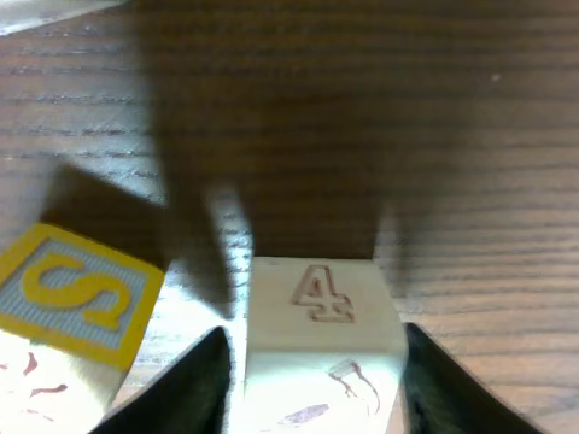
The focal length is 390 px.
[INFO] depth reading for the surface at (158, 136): 8cm.
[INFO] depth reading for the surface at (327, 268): 9cm.
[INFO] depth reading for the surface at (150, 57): 7cm.
